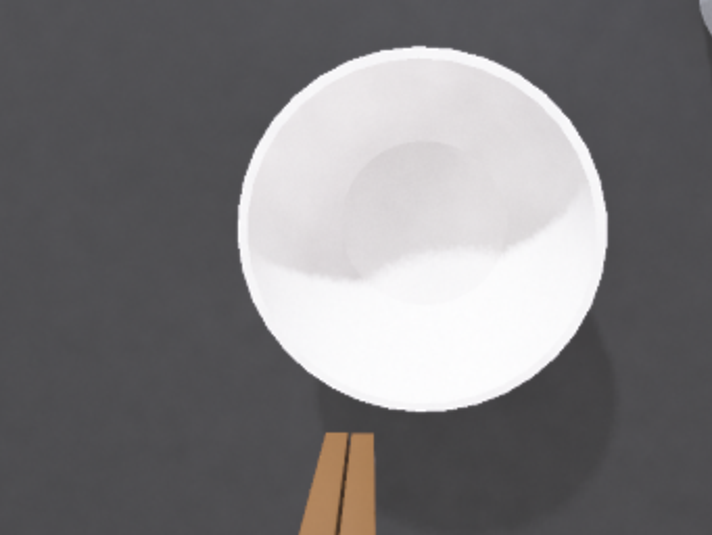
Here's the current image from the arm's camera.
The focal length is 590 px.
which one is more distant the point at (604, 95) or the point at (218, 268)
the point at (218, 268)

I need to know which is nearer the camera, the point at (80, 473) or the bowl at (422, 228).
the bowl at (422, 228)

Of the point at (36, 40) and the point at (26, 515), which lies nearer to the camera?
the point at (36, 40)

